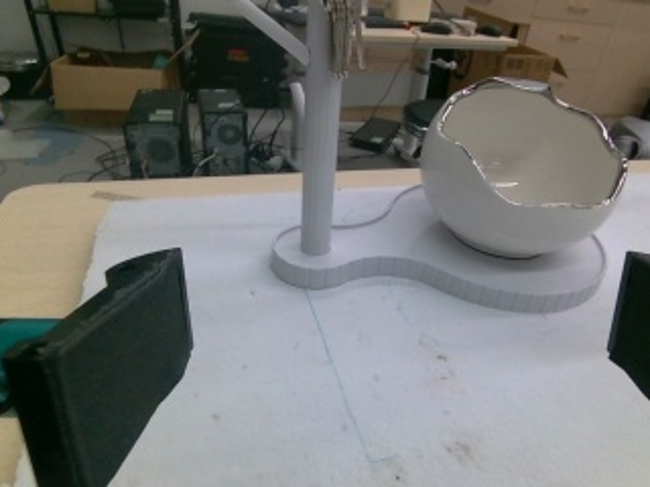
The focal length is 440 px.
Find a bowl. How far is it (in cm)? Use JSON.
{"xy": [525, 165], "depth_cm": 35.6}
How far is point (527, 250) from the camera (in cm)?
29.0
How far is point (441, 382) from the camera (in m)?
0.231
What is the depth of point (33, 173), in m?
1.800
